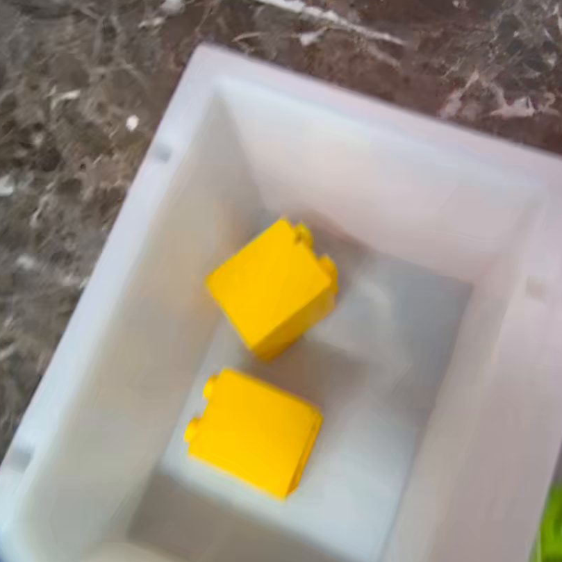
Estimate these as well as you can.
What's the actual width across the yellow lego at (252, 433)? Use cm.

4.0 cm

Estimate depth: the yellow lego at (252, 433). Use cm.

16.4 cm

